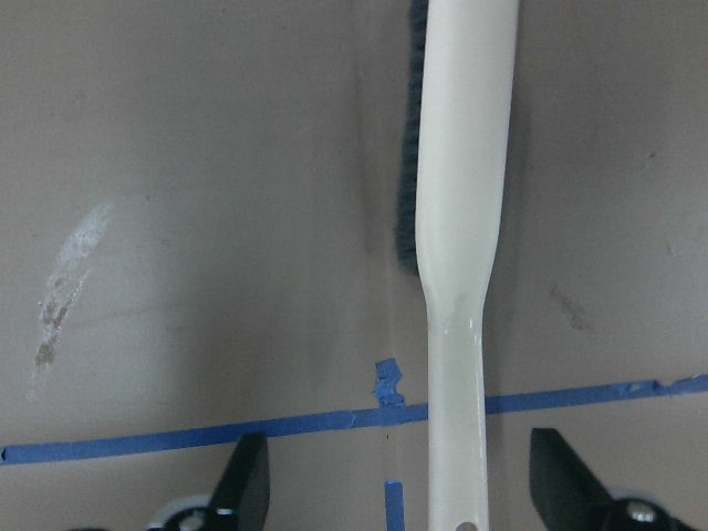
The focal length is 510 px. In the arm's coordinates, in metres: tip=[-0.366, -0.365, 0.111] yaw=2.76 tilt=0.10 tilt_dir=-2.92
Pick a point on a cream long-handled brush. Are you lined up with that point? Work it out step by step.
Cream long-handled brush: pixel (465, 221)
Going straight down, the gripper lands at: (364, 361)
Offset right in the image ≈ 0.039 m
Offset up in the image ≈ 0.073 m
Image right, in the arm's axes = (cos(yaw), sin(yaw)) = (cos(2.76), sin(2.76)) = (-0.928, 0.372)
Image up, in the arm's axes = (-sin(yaw), cos(yaw)) = (-0.372, -0.928)
Move = offset right × image right + offset up × image up = 0.039 × (-0.928, 0.372) + 0.073 × (-0.372, -0.928) = (-0.063, -0.053) m
New position = tip + move = (-0.366, -0.365) + (-0.063, -0.053) = (-0.429, -0.418) m
Distance to move = √((-0.063)² + (-0.053)²) = 0.082 m
Lined up (within 0.02 m)? 0.082 ≥ 0.02, so no
